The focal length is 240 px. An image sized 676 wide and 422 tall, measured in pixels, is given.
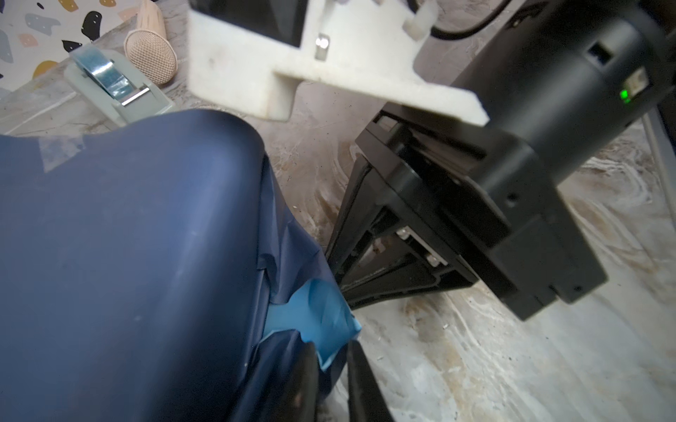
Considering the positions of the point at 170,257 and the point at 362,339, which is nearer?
the point at 170,257

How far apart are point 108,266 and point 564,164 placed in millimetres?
146

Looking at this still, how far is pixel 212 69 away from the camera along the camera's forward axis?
0.067 meters

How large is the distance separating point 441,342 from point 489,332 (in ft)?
0.087

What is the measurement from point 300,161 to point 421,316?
5.63 inches

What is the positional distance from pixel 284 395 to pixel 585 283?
0.095m

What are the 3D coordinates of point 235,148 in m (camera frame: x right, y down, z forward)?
(-0.037, -0.026, 0.089)

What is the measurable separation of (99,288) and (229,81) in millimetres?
66

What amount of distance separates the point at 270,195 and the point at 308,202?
66 millimetres

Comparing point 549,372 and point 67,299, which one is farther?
point 549,372

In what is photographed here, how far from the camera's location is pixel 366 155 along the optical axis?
0.107 m

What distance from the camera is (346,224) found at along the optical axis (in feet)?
0.355

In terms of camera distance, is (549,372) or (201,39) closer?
(201,39)

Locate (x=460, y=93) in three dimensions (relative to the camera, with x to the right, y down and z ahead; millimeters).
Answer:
(38, -36, 70)

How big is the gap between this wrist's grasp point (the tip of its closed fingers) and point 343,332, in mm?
15

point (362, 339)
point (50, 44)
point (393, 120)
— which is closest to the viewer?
point (393, 120)

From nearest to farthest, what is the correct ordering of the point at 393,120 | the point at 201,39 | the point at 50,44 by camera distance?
the point at 201,39
the point at 393,120
the point at 50,44

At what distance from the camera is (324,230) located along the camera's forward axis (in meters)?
0.167

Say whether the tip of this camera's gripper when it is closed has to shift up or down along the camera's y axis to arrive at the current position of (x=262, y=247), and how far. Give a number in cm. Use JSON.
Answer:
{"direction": "up", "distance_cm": 4.0}

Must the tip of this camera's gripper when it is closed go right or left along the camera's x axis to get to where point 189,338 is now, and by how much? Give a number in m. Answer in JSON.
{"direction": "left", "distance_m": 0.041}

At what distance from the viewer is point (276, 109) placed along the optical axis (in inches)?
2.94

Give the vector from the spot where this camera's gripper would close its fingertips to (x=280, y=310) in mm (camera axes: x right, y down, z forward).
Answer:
(-29, -5, 39)

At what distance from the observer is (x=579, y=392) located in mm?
111

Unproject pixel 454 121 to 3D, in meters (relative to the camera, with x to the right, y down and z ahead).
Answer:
(0.038, -0.030, 0.075)

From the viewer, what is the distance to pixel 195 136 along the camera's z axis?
0.087 m

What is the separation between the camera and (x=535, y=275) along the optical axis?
0.069 metres

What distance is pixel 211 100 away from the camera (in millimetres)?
70
